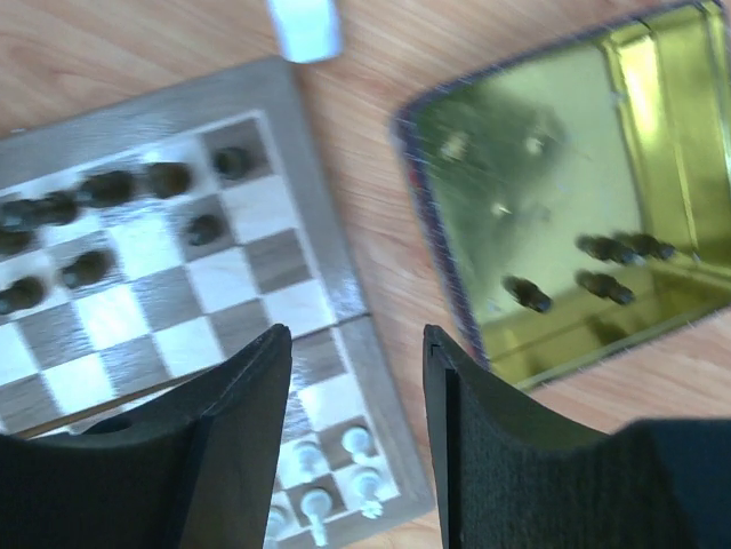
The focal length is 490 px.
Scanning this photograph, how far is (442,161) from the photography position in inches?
11.30

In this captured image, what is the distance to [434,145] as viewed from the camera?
28.4 centimetres

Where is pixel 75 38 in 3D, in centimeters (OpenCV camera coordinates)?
(-14.9, -12.2, 25.3)

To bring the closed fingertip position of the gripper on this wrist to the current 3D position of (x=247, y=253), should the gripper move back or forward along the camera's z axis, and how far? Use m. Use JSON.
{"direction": "forward", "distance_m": 0.114}

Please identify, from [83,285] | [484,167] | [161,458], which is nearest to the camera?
[161,458]

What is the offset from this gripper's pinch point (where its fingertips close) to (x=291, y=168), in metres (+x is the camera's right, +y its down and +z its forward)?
(-0.036, -0.074, 0.107)

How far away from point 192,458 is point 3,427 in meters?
0.266

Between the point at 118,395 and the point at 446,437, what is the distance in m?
0.228

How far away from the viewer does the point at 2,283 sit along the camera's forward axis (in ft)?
0.826

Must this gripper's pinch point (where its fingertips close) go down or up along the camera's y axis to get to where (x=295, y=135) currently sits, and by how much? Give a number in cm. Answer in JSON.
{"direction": "up", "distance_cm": 9.0}

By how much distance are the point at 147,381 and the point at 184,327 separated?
3.7 cm

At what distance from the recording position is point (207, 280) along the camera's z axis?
0.866 feet

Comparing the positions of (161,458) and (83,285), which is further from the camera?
(83,285)

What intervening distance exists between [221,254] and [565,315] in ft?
0.720

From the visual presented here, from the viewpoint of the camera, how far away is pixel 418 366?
1.046 ft

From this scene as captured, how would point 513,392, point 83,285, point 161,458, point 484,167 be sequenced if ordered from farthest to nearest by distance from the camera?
point 484,167, point 83,285, point 513,392, point 161,458

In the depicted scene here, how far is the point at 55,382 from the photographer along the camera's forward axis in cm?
26.6

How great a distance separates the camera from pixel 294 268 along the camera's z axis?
268 millimetres

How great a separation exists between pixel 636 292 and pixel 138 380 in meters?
0.313

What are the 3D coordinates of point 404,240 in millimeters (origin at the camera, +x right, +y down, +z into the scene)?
(24, -21, 299)

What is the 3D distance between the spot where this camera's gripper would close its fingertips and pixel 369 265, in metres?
0.152

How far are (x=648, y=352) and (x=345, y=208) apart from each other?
236 millimetres

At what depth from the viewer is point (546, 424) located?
75mm

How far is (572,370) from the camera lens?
10.79 inches

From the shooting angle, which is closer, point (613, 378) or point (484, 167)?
point (484, 167)

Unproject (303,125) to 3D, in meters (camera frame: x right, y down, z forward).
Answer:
(-0.032, -0.077, 0.253)

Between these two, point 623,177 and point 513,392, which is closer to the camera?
point 513,392
